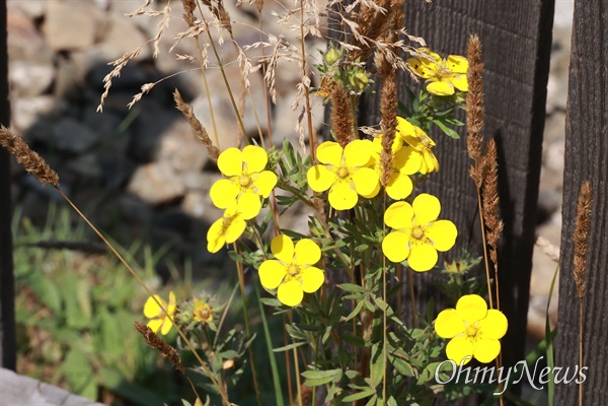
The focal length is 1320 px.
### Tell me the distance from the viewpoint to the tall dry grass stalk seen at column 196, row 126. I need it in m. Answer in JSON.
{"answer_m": 0.588}

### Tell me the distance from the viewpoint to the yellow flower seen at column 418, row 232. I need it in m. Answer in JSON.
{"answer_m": 0.560}

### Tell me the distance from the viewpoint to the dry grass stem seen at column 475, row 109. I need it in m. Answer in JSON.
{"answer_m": 0.552}

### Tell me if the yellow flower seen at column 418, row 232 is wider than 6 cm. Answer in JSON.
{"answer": false}

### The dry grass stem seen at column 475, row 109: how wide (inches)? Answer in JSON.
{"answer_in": 0.3}

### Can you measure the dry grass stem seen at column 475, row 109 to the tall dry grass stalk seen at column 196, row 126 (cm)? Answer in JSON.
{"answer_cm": 12.5}

